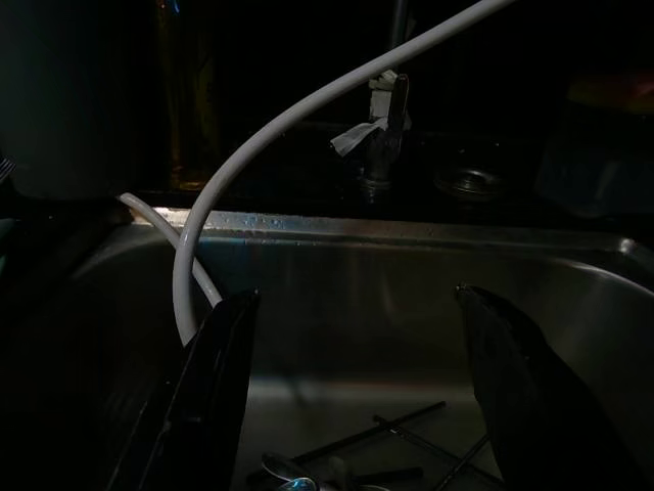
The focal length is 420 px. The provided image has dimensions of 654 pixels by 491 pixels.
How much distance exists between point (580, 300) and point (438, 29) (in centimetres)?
30.3

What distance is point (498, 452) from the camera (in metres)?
0.083

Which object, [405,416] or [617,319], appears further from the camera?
[405,416]

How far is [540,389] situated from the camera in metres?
0.071

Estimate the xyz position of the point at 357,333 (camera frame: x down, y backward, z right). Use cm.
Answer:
(10.2, -44.9, 3.3)

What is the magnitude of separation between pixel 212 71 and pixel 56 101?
0.419 feet

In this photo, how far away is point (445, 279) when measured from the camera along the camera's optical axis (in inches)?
16.53

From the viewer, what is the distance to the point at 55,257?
31.4cm

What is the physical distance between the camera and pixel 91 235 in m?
0.361

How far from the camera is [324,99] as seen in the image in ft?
0.953

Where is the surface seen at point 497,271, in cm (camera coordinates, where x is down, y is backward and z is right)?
(3.1, -41.6, 17.3)

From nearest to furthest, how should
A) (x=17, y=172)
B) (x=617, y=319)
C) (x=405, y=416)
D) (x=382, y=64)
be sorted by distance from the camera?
(x=382, y=64), (x=17, y=172), (x=617, y=319), (x=405, y=416)

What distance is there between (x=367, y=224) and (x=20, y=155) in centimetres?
30.8

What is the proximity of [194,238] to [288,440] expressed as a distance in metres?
0.279

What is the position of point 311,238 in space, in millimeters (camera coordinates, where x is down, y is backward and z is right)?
(-2, -402, -15)

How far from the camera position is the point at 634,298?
38.5cm

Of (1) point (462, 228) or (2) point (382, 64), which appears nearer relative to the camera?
(2) point (382, 64)

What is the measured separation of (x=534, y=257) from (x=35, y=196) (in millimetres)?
470

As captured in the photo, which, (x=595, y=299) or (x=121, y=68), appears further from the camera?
(x=595, y=299)

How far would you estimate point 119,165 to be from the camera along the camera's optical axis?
0.374 metres

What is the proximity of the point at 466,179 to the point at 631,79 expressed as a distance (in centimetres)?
17.1

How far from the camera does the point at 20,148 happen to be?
0.333 m

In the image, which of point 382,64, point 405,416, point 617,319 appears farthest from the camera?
point 405,416
